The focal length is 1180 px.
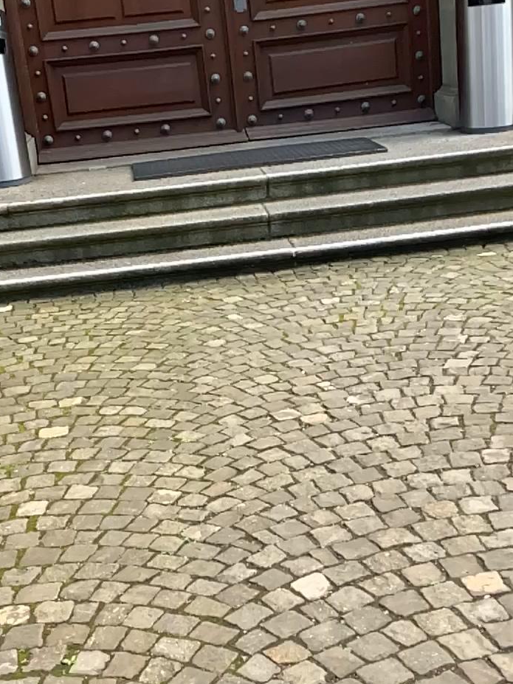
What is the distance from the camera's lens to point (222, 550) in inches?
122

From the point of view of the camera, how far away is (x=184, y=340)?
4.99 meters

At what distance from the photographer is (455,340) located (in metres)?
4.59

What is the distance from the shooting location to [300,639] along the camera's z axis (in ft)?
8.64

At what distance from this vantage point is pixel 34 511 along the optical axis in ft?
11.3

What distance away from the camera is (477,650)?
2.51 meters

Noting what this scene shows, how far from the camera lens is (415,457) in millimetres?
3559

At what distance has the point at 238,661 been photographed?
257 centimetres

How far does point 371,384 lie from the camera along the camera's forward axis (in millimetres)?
4204
